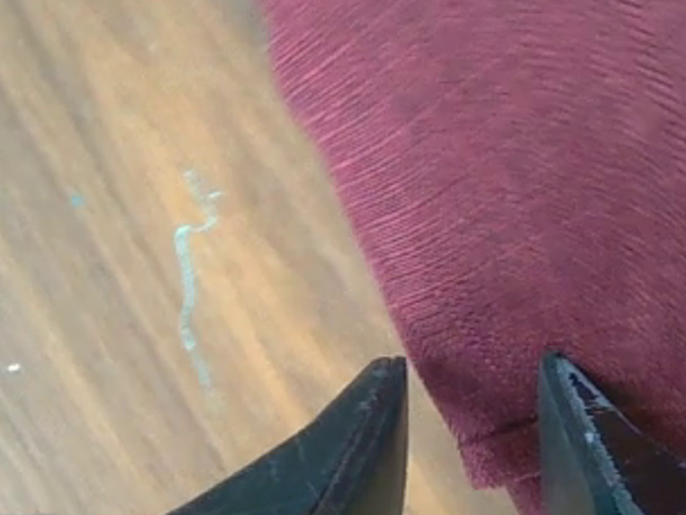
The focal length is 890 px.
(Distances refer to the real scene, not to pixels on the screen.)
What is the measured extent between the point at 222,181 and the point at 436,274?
64 mm

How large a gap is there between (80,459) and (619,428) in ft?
0.65

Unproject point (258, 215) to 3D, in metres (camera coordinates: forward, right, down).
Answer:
(0.190, -0.017, -0.009)

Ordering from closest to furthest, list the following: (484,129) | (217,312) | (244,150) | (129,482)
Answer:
(484,129), (244,150), (217,312), (129,482)

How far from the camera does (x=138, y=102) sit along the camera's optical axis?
0.20 m

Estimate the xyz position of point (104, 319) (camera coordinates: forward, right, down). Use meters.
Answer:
(0.236, -0.059, 0.016)

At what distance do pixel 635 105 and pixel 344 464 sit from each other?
63 mm

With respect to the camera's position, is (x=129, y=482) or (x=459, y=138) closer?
(x=459, y=138)

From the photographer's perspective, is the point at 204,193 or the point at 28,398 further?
the point at 28,398

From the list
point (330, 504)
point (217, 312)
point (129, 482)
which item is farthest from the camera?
point (129, 482)

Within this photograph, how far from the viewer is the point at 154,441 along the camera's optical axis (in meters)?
0.24

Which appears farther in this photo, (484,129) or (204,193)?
(204,193)

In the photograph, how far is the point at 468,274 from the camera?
0.14m

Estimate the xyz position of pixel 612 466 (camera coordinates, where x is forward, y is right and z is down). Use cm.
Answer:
(9.2, 2.9, 2.3)

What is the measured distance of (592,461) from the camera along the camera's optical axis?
0.309 ft

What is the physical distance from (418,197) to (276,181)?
0.05 m

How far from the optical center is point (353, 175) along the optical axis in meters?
0.15

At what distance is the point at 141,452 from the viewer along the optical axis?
247 mm

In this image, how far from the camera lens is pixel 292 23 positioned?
0.488 ft

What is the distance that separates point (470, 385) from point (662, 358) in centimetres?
3.5

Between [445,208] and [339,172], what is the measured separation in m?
0.02

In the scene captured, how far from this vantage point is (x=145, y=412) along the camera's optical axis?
239mm

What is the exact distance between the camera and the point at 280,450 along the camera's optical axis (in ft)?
0.34
